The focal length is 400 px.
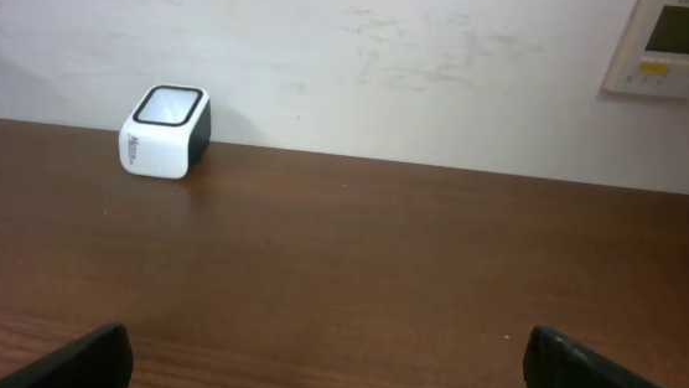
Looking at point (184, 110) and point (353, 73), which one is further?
point (353, 73)

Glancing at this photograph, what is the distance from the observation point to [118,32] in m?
0.561

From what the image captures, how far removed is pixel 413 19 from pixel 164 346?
0.481 m

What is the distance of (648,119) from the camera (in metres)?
0.589

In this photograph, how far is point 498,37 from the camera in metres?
0.544

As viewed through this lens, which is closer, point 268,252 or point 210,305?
point 210,305

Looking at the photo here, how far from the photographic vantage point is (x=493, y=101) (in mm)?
585

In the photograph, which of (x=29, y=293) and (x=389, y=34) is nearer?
(x=29, y=293)

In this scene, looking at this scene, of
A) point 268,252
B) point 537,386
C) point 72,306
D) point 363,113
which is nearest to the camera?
point 537,386

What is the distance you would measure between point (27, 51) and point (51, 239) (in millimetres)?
380

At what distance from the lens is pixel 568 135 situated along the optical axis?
605 millimetres

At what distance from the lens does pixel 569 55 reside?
551mm

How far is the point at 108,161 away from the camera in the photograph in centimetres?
53.5

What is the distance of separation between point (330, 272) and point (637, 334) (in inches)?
10.73

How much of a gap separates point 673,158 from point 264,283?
0.630 meters

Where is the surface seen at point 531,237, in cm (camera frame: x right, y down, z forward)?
(21.7, 5.1, 47.8)

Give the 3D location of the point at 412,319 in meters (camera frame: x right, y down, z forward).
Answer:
(0.056, 0.105, 0.340)

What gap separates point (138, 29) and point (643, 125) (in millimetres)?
737

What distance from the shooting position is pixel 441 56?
559 mm

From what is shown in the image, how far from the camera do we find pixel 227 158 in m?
0.582

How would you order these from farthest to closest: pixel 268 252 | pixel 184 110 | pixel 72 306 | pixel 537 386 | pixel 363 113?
pixel 363 113 → pixel 184 110 → pixel 268 252 → pixel 72 306 → pixel 537 386

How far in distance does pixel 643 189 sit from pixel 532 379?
692 millimetres

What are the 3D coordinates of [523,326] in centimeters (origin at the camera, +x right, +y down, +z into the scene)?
(15.3, 11.3, 34.8)
